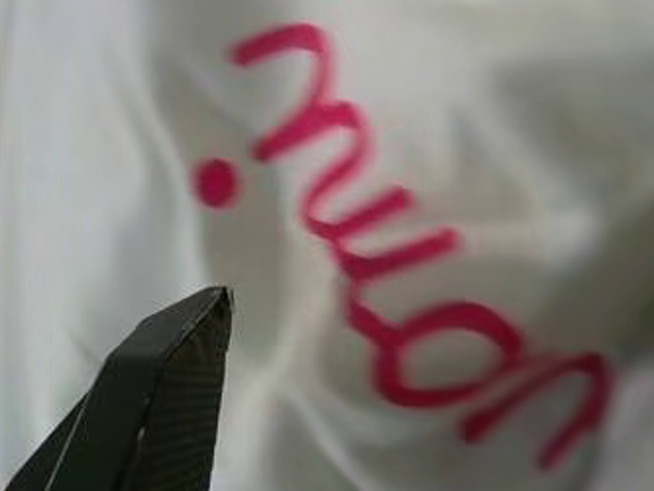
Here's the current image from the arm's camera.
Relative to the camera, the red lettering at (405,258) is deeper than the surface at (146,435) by 1.0 inches.
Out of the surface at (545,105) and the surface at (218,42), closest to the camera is the surface at (545,105).
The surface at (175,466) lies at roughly 3.4 inches from the camera.
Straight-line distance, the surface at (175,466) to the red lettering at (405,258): 1.5 inches.
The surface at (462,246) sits 3.9 inches from the camera.
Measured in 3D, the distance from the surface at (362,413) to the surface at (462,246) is 1.2 inches.
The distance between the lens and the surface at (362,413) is 4.5 inches.
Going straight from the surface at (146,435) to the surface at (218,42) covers 2.5 inches.
